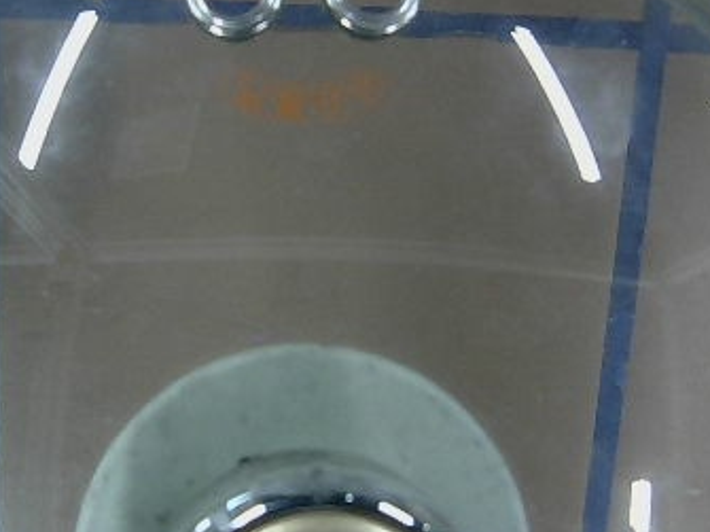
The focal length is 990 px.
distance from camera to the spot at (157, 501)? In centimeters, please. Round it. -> It's about 15 centimeters away.
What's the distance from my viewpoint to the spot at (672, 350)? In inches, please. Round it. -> The depth is 15 inches.
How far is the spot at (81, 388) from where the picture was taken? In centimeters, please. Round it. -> It's roughly 36 centimeters from the lens.
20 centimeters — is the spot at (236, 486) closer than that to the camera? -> Yes
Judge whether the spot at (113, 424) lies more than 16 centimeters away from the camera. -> Yes
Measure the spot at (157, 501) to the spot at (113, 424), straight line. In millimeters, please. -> The distance is about 225 millimeters.
